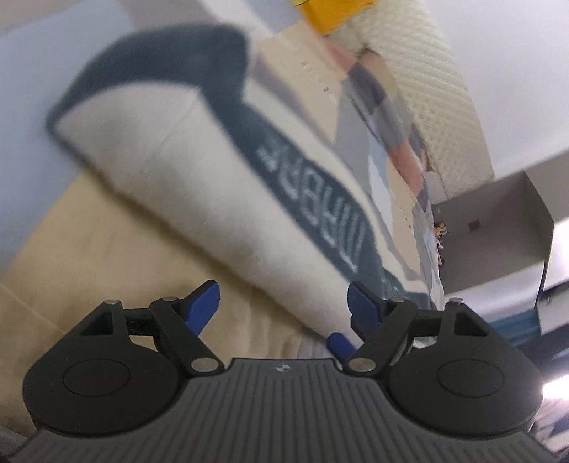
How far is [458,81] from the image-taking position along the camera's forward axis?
0.97 metres

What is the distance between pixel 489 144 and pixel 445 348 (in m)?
1.71

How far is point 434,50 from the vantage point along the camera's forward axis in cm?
90.8

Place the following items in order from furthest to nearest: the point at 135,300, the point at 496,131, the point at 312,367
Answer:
the point at 496,131
the point at 135,300
the point at 312,367

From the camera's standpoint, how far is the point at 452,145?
3.966 feet

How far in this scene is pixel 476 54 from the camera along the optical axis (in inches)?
34.85

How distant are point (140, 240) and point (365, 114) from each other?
86.6 cm

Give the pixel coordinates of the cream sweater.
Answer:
[185,171]

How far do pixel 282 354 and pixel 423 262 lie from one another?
839 millimetres

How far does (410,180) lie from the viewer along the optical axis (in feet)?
3.30

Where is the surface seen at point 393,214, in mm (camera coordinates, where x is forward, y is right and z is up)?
(758, 324, 31)

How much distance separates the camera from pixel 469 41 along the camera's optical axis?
2.797 feet

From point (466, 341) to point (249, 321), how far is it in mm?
178

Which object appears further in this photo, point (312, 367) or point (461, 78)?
point (461, 78)

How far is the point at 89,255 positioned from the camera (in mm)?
131

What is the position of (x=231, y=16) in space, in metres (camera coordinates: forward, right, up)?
(0.373, -0.098, 0.380)

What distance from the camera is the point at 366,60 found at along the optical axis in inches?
37.49

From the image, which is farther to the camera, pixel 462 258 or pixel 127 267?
pixel 462 258
